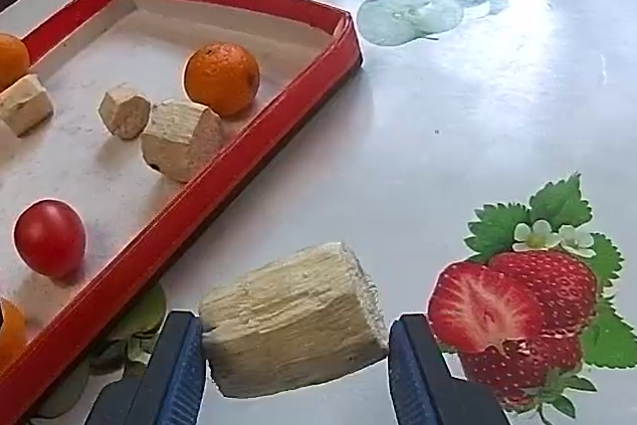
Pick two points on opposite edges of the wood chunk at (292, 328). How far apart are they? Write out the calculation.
True size ≈ 2.6 cm
Opposite edges: (269, 264), (312, 383)
Size in the image = √((312 - 269)² + (383 - 264)²) = 127 px
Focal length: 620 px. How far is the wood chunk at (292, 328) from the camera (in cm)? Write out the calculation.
Depth = focal length × true size / size in the image = 620 × 2.6 / 127 = 12.7 cm
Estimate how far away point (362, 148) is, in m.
0.266
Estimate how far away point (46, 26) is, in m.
0.377
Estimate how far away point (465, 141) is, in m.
0.253
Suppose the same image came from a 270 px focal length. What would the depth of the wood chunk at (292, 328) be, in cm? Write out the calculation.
Depth = focal length × true size / size in the image = 270 × 2.6 / 127 = 5.5 cm
